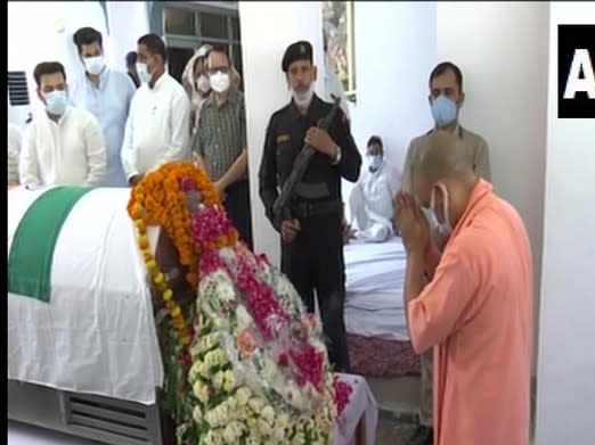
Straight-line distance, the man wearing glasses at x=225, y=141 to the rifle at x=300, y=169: 0.38 metres.
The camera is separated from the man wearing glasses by 4.35 metres.
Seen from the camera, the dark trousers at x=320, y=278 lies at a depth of 4.50 metres.
